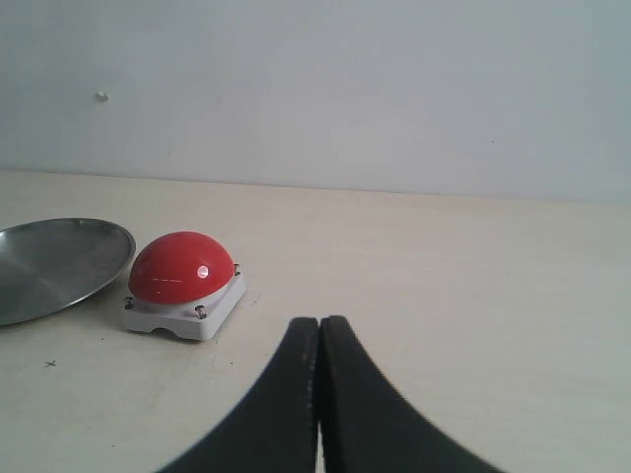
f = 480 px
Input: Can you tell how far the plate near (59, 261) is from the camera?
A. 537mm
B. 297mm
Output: A.
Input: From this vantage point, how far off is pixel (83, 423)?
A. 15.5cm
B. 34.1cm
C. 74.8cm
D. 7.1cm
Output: B.
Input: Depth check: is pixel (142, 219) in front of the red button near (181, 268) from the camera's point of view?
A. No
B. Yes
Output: A.
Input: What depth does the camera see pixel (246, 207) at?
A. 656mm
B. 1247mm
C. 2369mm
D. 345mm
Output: A.
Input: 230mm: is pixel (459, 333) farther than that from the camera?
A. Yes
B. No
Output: A.
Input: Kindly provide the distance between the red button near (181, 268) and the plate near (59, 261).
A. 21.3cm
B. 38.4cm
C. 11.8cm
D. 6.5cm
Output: A.
